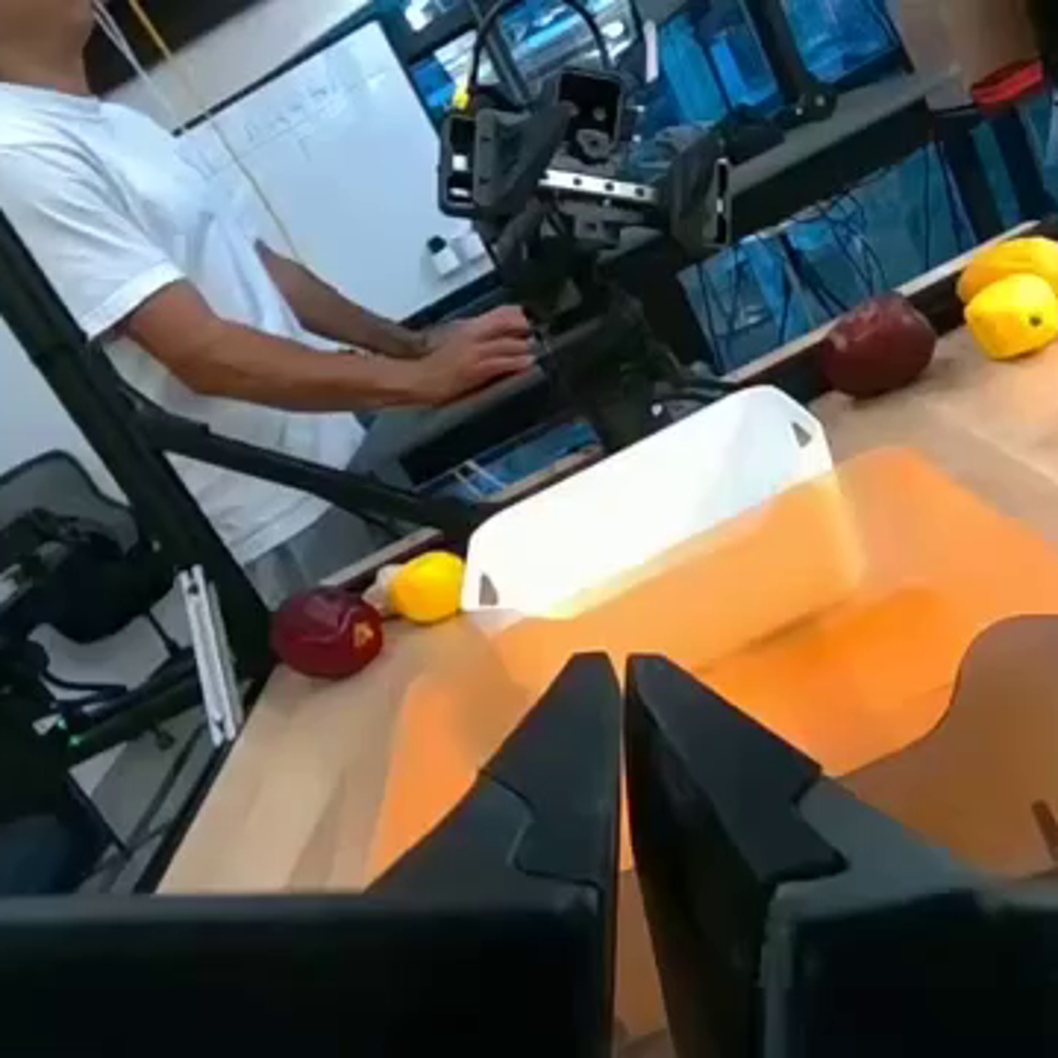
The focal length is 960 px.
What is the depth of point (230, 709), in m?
0.728
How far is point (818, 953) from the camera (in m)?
0.051
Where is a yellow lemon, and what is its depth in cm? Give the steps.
Pixel: (1012, 318)
Edge pixels: (997, 282), (1031, 350)
Size in the image = sqrt((1031 - 997)**2 + (350 - 282)**2) = 76 px
Actual size ~ 5.2 cm
Distance from the camera = focal length * actual size / size in the image = 960 * 5.2 / 76 = 65.7 cm
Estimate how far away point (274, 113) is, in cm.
315.5
